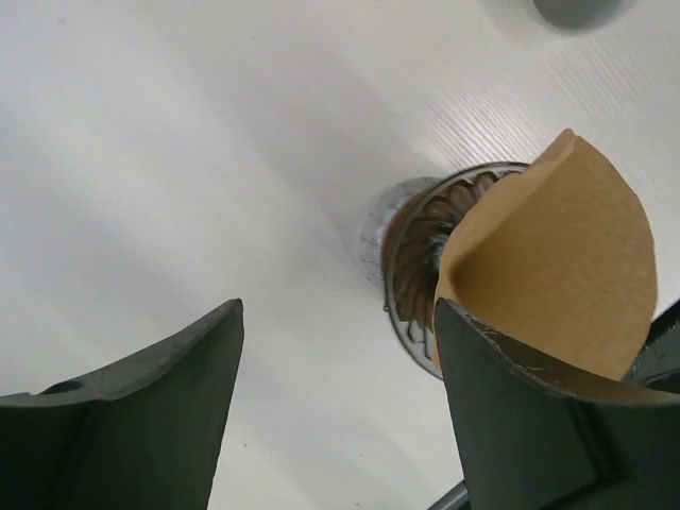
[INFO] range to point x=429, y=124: 33.6 cm.
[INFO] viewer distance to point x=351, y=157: 33.8 cm.
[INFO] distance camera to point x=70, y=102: 32.8 cm.
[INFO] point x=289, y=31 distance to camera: 32.5 cm.
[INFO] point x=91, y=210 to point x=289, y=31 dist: 21.8 cm.
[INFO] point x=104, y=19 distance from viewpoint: 32.1 cm.
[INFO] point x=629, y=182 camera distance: 34.5 cm.
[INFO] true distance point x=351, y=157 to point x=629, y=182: 23.8 cm.
